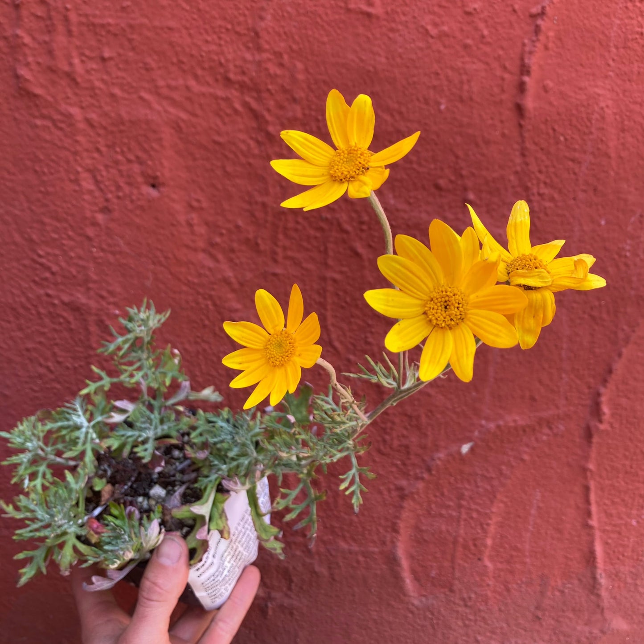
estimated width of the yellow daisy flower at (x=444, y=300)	8 cm
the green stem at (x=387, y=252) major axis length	10 cm
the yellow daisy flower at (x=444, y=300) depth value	37 cm
